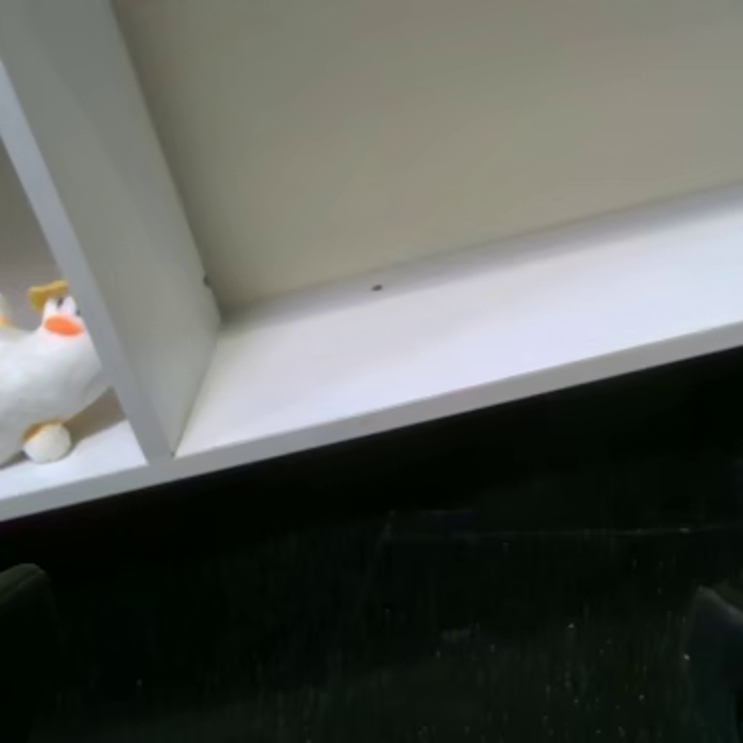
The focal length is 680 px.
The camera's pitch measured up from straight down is 64 degrees.
